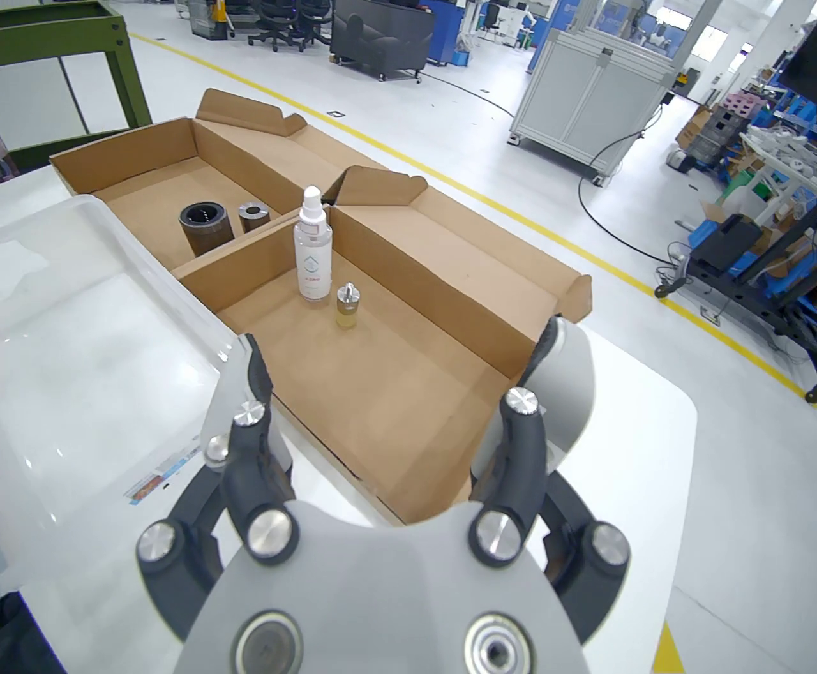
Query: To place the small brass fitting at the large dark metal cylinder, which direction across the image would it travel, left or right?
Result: Left.
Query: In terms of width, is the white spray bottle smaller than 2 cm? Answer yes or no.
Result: No.
